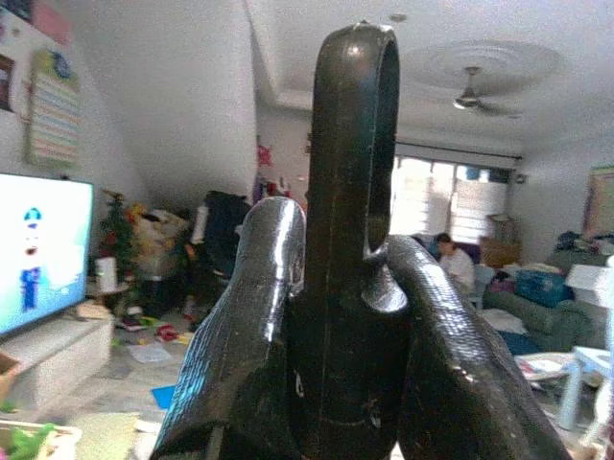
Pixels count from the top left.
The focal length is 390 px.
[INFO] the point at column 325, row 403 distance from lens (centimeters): 6.6
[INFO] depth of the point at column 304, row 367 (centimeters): 6.7
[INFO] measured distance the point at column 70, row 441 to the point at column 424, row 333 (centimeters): 118.6
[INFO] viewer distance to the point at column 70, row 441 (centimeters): 95.2
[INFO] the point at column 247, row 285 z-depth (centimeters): 6.8
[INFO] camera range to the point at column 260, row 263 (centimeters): 7.5
